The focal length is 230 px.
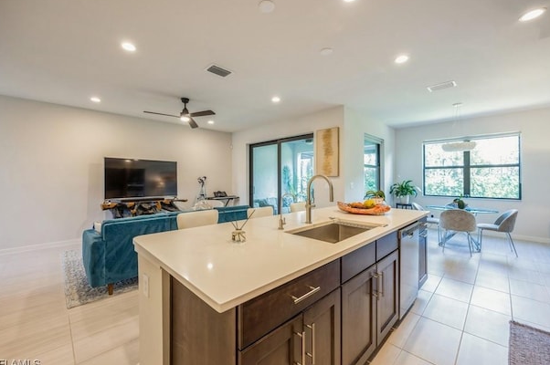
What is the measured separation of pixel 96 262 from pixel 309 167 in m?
4.16

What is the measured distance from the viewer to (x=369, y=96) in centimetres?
394

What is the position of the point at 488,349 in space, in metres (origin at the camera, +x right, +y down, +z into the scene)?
(1.66, 1.30, 1.84)

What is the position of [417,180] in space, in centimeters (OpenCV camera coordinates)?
(377, -6, 617)

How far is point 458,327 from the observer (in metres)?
2.10

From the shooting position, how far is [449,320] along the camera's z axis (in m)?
2.19

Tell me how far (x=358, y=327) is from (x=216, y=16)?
103 inches

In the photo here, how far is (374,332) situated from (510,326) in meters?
1.49

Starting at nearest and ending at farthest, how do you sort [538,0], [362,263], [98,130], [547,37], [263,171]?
[362,263]
[538,0]
[547,37]
[98,130]
[263,171]

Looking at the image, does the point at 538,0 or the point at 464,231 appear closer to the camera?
the point at 538,0

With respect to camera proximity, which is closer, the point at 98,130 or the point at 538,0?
the point at 538,0

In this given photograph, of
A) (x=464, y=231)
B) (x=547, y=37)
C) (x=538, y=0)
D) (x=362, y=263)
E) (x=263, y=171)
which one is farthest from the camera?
(x=263, y=171)

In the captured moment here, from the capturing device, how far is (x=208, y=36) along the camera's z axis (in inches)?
87.7

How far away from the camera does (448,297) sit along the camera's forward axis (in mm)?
2603

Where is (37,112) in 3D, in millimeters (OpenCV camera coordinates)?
(-4388, -1288, 4072)

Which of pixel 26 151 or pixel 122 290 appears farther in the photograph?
pixel 26 151

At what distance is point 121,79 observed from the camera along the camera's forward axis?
3.19 metres

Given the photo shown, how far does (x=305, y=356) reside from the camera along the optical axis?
104cm

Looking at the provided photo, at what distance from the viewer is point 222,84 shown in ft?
11.1

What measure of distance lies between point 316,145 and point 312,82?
1.64m

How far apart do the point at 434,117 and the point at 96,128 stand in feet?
24.4

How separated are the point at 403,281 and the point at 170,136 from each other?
5.68m

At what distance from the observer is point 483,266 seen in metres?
3.43
